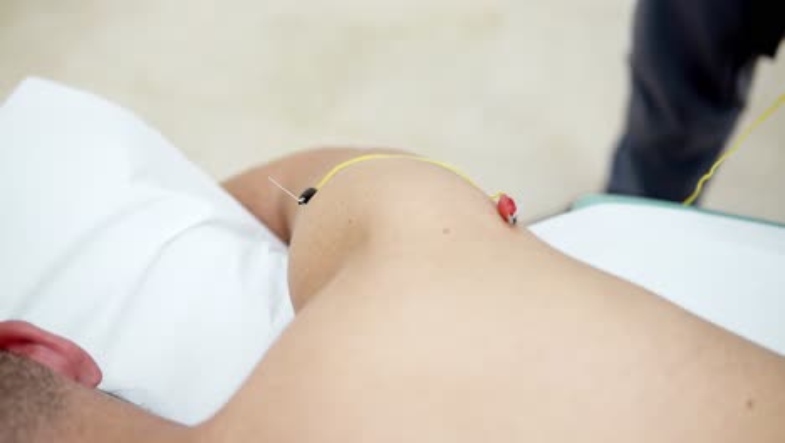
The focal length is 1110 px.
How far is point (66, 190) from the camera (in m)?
0.814
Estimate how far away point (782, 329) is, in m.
0.798
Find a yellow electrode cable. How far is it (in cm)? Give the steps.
Location: (393, 156)
Endpoints: (332, 168), (500, 193)
Apparent span = √((500 − 332)² + (193 − 168)²) = 170 px
Physical span ≈ 12.0 cm
Depth = focal length × physical span ÷ apparent span = 1110 × 12.0 ÷ 170 = 78.4 cm
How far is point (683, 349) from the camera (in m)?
0.620
